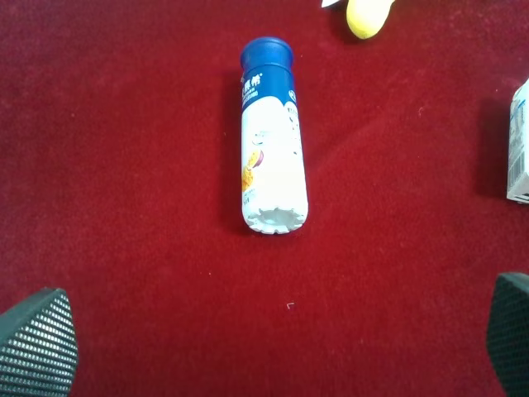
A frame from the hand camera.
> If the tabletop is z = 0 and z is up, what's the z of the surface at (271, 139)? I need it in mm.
Relative to the tabletop, the height of the surface at (271, 139) is 48 mm.
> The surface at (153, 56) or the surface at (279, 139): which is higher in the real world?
Of the surface at (153, 56) and the surface at (279, 139), the surface at (279, 139) is higher.
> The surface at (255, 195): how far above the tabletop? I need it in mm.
Relative to the tabletop, the height of the surface at (255, 195) is 44 mm.
